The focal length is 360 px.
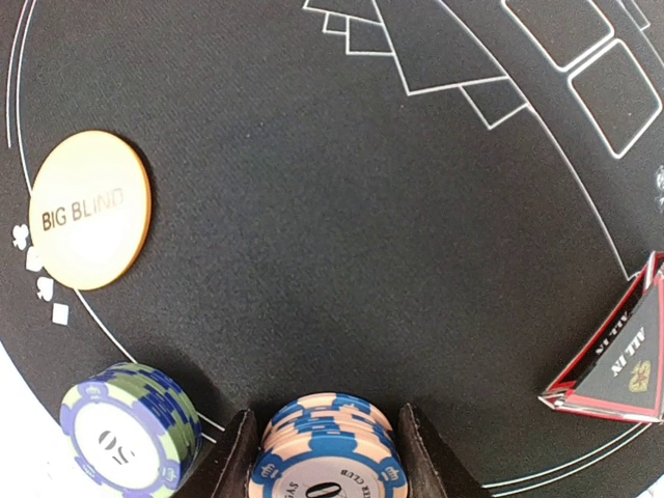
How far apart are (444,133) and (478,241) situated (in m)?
0.03

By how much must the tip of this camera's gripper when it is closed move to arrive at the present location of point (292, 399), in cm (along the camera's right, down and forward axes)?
(-1.0, -0.8, 0.1)

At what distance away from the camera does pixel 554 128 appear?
0.09m

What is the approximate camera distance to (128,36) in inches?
3.70

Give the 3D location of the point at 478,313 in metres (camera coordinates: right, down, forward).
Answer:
(0.044, 0.019, 0.093)

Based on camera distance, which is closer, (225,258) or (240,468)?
(240,468)

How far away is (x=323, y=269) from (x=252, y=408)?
0.149 ft

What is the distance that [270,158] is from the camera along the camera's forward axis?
0.307 ft

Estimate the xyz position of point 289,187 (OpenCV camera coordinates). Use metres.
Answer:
(-0.009, -0.016, 0.094)

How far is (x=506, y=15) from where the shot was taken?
91mm

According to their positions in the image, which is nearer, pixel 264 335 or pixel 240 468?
pixel 240 468

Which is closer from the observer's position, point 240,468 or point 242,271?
point 240,468

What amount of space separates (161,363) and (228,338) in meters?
0.02

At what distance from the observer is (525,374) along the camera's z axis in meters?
0.09

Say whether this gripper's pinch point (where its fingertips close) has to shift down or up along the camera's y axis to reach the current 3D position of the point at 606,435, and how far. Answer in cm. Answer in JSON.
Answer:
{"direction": "down", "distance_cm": 2.0}

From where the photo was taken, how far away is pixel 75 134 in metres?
0.10

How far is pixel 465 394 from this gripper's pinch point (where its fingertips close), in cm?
4.1

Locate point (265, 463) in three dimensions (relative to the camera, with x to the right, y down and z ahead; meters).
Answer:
(-0.014, 0.051, 0.073)

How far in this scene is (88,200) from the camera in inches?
3.58

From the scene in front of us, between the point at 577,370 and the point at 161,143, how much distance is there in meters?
0.15

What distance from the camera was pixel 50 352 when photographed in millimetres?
96

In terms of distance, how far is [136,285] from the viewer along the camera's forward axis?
0.10 m

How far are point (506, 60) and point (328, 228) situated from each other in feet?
0.26

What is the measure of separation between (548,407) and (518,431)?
0.01 metres

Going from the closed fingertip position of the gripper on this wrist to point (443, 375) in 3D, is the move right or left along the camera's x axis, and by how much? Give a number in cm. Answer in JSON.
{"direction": "right", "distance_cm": 3.3}
